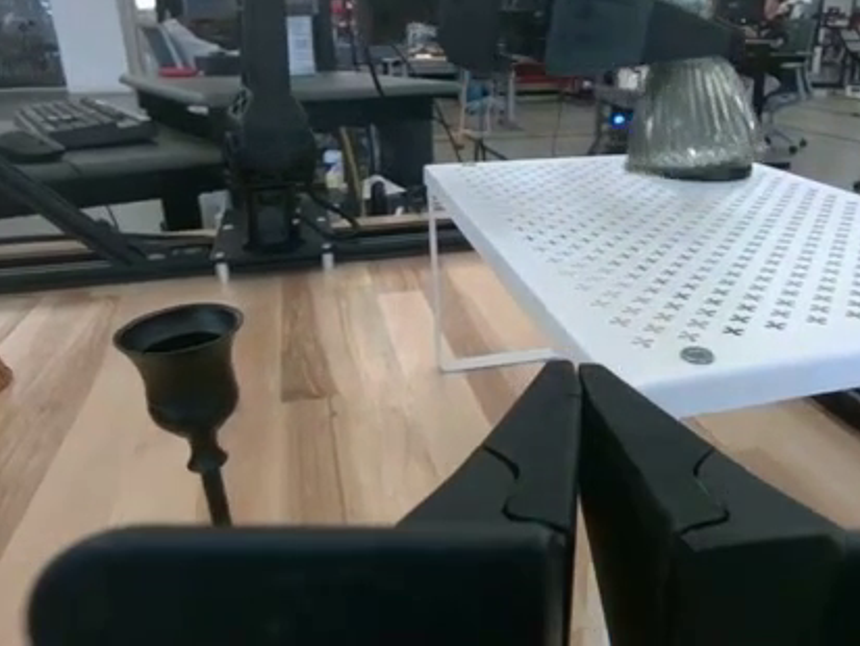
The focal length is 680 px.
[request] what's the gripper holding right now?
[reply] nothing, it looks empty
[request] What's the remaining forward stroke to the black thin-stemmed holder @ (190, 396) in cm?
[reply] 6.3 centimetres
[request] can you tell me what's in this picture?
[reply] a closed black gripper over a wooden table with a dark cup-shaped holder on a thin stem, a white perforated stand with a ribbed glass piece on it, and a cluttered workspace behind.
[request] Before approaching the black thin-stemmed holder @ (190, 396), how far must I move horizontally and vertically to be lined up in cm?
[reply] 9.8 centimetres to the left; 3.9 centimetres down
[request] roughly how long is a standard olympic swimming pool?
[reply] an olympic pool is 50 meters long.
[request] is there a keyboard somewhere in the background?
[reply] yes, on the left
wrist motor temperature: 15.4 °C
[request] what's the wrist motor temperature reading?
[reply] the wrist motor is at 15.4 °c.
